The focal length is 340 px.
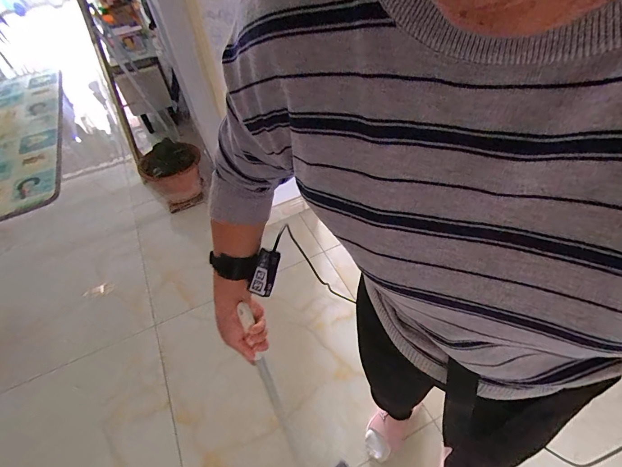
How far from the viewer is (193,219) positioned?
1.63m

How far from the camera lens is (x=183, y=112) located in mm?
2347

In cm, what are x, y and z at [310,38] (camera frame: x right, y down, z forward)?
(0.0, -12.2, 21.2)

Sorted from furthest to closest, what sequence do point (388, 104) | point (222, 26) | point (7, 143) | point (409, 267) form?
point (7, 143)
point (222, 26)
point (409, 267)
point (388, 104)

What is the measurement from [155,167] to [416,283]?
1.76 m

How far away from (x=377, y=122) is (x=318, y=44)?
0.06 meters

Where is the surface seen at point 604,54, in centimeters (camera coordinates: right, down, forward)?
(12.7, -7.7, 14.6)

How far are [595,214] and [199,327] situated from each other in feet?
4.58

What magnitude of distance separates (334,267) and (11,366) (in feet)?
4.56

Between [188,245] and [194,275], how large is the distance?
15.6 centimetres

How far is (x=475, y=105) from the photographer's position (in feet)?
0.59

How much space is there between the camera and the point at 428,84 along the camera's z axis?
188 millimetres

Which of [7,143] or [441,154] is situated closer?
[441,154]

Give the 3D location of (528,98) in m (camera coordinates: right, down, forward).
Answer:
(0.108, -0.067, 0.167)

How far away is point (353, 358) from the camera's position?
4.197 ft

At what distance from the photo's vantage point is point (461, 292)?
24.4 cm

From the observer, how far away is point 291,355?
123.7 cm

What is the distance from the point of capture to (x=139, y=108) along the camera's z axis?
192.6 centimetres

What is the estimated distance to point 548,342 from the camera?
0.765 feet

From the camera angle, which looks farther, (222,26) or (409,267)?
(222,26)

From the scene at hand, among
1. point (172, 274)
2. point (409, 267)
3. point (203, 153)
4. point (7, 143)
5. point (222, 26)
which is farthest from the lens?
point (7, 143)

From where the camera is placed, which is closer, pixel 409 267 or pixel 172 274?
pixel 409 267

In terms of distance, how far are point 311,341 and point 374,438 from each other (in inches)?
15.27
